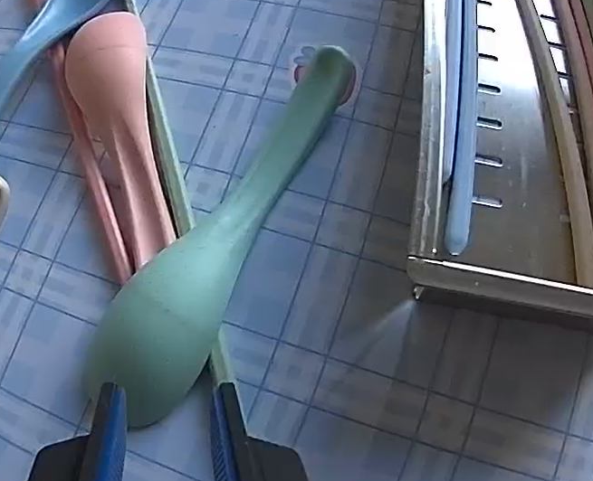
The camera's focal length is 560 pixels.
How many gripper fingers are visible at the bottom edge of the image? Two gripper fingers are visible.
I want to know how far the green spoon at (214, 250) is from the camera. 0.174 meters
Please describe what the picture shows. The picture shows colored spoons and thin sticks resembling chopsticks on a blue checked surface, beside a slotted metal tray holding more sticks, with the dark tips of a gripper at the lower edge.
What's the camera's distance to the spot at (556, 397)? 0.166 meters
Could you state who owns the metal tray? The owner of the metal tray cannot be determined from the photo.
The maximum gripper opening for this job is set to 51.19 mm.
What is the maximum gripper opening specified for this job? The maximum gripper opening specified is 51.19 mm.
